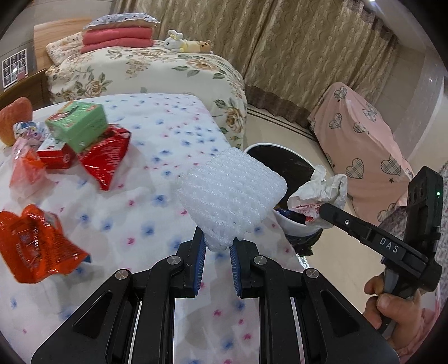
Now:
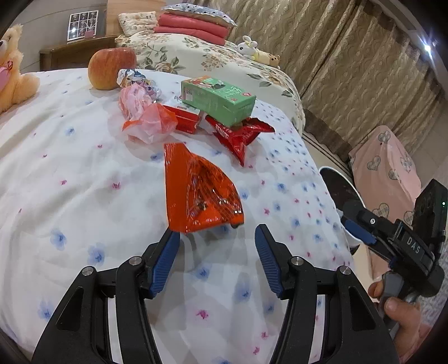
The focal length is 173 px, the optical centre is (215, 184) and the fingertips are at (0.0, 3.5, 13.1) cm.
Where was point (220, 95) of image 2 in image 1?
[60, 125]
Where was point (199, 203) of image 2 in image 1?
[38, 254]
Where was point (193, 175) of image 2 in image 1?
[20, 233]
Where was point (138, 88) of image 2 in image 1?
[19, 142]
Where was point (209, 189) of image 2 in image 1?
[40, 242]
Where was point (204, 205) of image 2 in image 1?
[41, 256]
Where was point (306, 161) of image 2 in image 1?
[214, 148]
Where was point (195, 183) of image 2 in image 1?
[26, 238]
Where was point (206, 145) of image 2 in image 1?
[76, 177]
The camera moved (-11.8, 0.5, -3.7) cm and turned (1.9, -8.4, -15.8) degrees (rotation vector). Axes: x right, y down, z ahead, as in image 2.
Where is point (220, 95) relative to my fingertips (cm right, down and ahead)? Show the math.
In image 1: (60, 125)
Lens distortion: too large to triangulate
Estimated depth ≈ 17.0 cm
Right of the camera ≈ 0.5 cm
Down from the camera ≈ -9.6 cm
Offset = (right, down, depth) - fingertips = (0.5, -9.6, 17.0) - (0.0, 3.5, 13.1) = (0.5, -13.1, 3.9) cm
Would the fingertips close on that exact spot? no
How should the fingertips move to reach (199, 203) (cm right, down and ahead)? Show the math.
In image 1: (38, 254)
Lens distortion: too large to triangulate
Estimated depth ≈ 11.5 cm
Right of the camera = (x - centre x) × depth / focal length = (199 - 215) × 11.5 / 173 = -1.1 cm
Down from the camera = (y - centre y) × depth / focal length = (203 - 184) × 11.5 / 173 = 1.3 cm
Offset = (right, down, depth) - fingertips = (-1.1, 1.3, 11.5) - (0.0, 3.5, 13.1) = (-1.1, -2.2, -1.6) cm
Would the fingertips close on that exact spot? no
